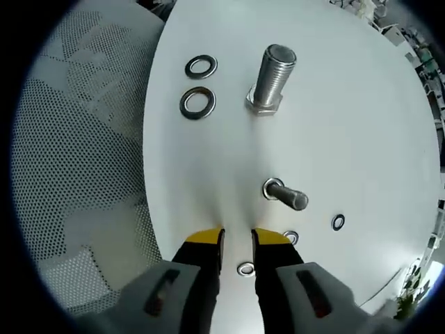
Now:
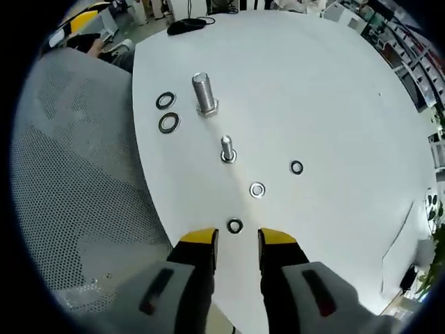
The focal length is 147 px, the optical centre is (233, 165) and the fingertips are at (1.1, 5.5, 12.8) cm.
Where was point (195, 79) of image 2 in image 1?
[271, 55]
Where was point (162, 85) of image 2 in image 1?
[201, 46]
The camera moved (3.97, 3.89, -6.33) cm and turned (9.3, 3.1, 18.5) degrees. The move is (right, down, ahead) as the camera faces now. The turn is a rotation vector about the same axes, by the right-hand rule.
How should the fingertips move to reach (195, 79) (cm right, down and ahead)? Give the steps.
Match in image 1: (271, 55)
Lens distortion: too large to triangulate
Estimated depth ≈ 13.6 cm
Right of the camera ≈ -4.1 cm
Down from the camera ≈ -9.3 cm
Offset = (right, down, depth) − fingertips = (-4.1, -9.3, 13.6) − (1.1, 5.5, 12.8) = (-5.2, -14.8, 0.8) cm
Is that point where the fingertips would close? no
